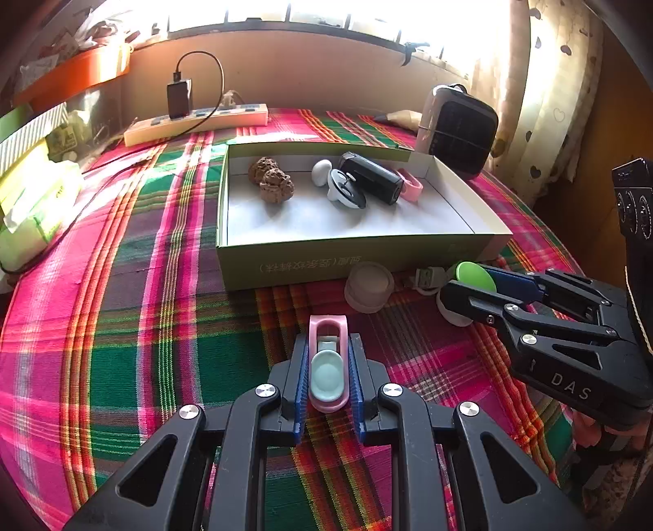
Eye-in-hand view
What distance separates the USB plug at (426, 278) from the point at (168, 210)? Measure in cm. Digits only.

21.4

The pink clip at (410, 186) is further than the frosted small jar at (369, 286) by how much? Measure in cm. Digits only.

9.2

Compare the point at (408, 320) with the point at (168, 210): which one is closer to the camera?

point at (408, 320)

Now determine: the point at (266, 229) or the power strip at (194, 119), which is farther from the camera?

power strip at (194, 119)

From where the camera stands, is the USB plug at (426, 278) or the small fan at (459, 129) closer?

USB plug

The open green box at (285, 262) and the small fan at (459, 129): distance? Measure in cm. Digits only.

31.1

